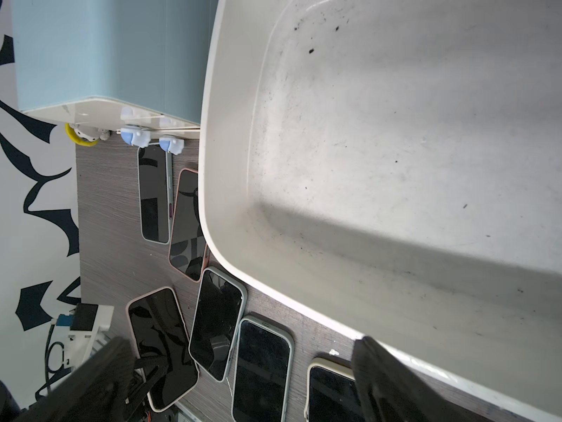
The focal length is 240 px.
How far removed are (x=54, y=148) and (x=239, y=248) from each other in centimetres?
52.2

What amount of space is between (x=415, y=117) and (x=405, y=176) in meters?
0.045

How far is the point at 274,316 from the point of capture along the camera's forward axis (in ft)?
0.990

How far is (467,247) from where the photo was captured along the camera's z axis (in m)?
0.208

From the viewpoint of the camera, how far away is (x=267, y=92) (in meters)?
0.259

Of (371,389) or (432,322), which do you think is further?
(432,322)

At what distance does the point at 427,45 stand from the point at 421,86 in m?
0.029

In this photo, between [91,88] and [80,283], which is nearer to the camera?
[91,88]

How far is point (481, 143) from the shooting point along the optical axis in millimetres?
198

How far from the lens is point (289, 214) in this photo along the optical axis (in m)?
0.267

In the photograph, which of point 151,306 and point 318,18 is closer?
point 318,18

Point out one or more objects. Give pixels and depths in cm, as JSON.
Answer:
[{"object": "box floor", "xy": [396, 146], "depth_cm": 22.0}]

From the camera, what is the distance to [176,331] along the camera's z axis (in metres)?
0.359

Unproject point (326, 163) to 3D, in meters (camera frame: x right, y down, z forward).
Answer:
(0.043, -0.045, 0.247)

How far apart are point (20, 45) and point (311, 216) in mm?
321

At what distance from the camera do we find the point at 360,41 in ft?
0.729

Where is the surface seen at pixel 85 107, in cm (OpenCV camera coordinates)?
(-16.5, -8.1, 17.9)

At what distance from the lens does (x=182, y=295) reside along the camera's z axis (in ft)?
1.238
